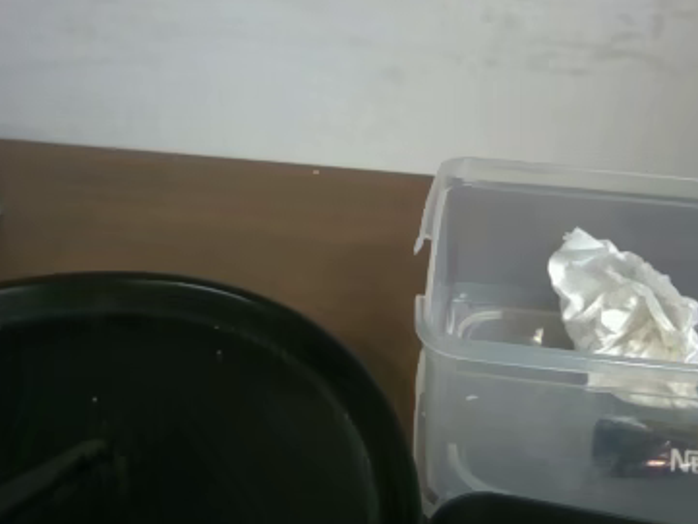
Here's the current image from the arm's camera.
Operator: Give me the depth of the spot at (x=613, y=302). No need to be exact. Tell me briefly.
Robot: 327 mm from the camera.
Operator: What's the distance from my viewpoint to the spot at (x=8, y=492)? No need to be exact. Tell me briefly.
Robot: 80 mm, roughly.
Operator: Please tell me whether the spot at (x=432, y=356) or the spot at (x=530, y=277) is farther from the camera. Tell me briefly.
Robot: Looks like the spot at (x=530, y=277).
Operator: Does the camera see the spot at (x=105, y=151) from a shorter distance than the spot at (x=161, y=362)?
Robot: No
